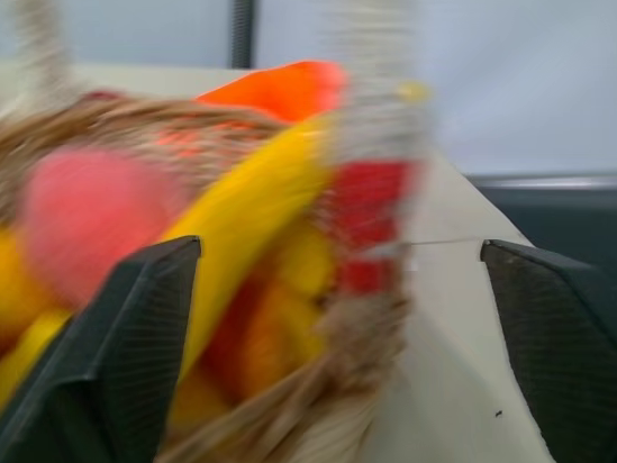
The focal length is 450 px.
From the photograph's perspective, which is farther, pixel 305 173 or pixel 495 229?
pixel 495 229

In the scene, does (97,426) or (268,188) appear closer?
(97,426)

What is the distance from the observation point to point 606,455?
64 mm

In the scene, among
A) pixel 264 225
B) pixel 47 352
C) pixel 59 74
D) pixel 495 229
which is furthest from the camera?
pixel 495 229

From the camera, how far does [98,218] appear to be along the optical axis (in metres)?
0.163

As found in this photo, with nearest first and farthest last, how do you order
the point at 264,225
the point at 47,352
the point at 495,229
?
the point at 47,352 < the point at 264,225 < the point at 495,229

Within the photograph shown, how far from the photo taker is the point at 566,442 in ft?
0.232

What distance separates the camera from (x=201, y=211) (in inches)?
5.93

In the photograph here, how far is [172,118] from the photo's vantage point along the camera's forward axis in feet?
0.765

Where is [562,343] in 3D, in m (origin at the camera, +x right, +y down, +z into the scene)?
(0.041, 0.018, 0.072)

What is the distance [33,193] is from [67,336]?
0.409 feet

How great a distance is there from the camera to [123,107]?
220 millimetres

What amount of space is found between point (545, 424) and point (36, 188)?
6.80 inches

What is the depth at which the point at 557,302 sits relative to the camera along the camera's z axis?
2.90 inches

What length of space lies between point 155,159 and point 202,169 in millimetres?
22

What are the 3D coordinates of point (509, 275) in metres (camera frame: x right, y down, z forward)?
(0.041, 0.009, 0.091)

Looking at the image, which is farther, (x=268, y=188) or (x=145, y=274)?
(x=268, y=188)

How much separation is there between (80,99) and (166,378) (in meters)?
0.186

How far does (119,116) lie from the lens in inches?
8.60

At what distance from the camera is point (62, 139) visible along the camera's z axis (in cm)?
20.7

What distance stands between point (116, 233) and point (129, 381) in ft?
0.360

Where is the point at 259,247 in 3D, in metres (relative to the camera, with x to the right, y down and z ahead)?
(-0.017, 0.006, 0.154)

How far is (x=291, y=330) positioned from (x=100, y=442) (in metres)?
0.111
